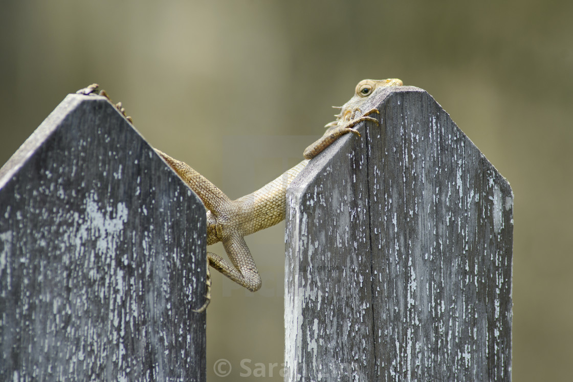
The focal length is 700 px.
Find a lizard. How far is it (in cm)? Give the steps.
Location: (261, 200)
Endpoints: (194, 310), (396, 78)
Apparent size = sqrt((396 - 194)**2 + (310 - 78)**2) = 308 px
Physical size ~ 11.5 cm
Depth = focal length * physical size / apparent size = 700 * 11.5 / 308 = 26.1 cm
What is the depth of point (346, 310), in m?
0.197
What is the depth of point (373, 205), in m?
0.200
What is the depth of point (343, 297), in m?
0.197
